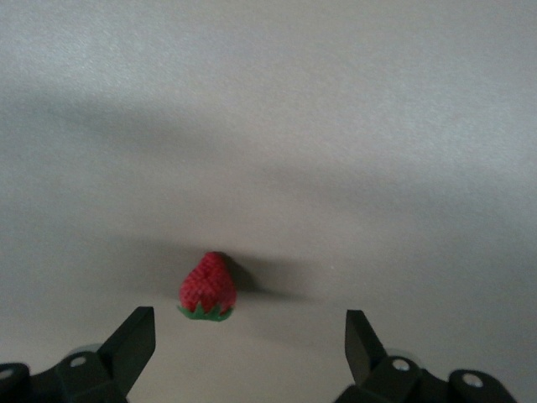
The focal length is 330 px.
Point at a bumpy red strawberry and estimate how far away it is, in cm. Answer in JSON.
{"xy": [207, 294], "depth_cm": 17.0}
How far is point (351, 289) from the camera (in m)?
0.20
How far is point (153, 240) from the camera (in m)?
0.19
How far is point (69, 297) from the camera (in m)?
0.20
